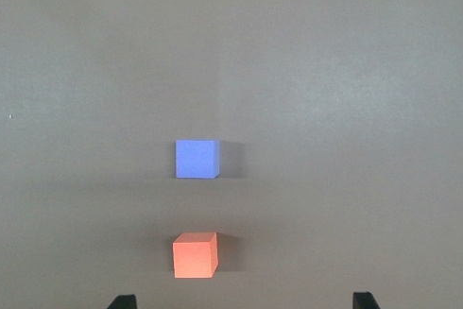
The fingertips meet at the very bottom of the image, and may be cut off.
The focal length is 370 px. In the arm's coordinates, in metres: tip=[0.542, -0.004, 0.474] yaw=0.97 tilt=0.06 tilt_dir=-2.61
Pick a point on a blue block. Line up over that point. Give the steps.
Blue block: at (197, 156)
Spot straight below the gripper: (276, 175)
Error right in the image ≈ -0.124 m
Error up in the image ≈ 0.040 m
Image right, in the arm's axes = (cos(yaw), sin(yaw)) = (cos(0.97), sin(0.97)) = (0.565, 0.825)
Image up, in the arm's axes = (-sin(yaw), cos(yaw)) = (-0.825, 0.565)
Move = error right * image right + error up * image up = -0.124 * (0.565, 0.825) + 0.040 * (-0.825, 0.565) = (-0.103, -0.080) m
Target = tip + move = (0.542, -0.004) + (-0.103, -0.080) = (0.439, -0.084) m
Distance to move = sqrt((-0.103)^2 + (-0.080)^2) = 0.130 m
Lined up to begin with (within 0.02 m)? 0.130 >= 0.02, so no
